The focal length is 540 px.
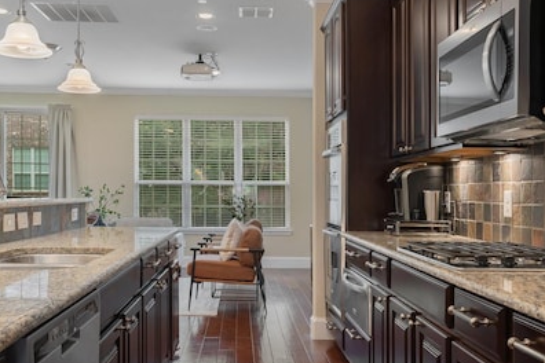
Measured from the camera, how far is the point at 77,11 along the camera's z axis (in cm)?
443

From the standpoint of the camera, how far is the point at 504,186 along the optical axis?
2.73 m

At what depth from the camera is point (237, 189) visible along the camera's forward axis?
27.1 ft

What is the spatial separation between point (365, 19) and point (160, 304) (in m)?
2.30

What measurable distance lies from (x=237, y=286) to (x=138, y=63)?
2.93 metres

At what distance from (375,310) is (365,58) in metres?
1.77

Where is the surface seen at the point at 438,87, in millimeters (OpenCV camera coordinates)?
(811, -461, 2651)

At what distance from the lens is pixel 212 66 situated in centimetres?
619

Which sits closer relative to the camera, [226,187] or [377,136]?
[377,136]

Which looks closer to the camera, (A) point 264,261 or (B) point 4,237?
(B) point 4,237

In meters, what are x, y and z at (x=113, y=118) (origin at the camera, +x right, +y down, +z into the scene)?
(-2.40, -0.94, 8.04)

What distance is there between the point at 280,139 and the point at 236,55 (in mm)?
2523

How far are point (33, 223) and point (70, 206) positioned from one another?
0.74 m

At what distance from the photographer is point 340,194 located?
365 cm

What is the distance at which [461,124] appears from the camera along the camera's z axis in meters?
2.34

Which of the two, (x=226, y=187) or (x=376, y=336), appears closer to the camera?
(x=376, y=336)

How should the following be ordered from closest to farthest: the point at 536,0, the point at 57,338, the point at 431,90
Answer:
the point at 57,338 < the point at 536,0 < the point at 431,90

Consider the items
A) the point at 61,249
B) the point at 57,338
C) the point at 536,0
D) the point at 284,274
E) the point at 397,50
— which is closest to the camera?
the point at 57,338

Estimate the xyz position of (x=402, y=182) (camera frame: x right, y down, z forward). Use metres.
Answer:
(0.83, 0.01, 3.44)

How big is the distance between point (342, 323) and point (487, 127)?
5.87ft

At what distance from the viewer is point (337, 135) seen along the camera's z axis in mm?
3782

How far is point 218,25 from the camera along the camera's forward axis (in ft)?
16.1

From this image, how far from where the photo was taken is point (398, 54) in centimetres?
351
